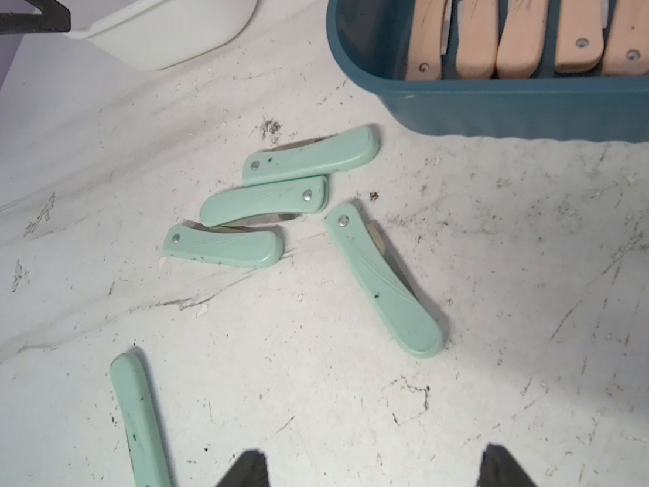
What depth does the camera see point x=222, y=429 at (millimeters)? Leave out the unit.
246
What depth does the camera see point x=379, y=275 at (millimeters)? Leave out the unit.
214
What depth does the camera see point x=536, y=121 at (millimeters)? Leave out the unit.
167
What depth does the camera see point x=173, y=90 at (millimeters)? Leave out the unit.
354
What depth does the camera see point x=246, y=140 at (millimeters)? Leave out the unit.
299
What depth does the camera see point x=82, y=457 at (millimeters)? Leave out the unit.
293
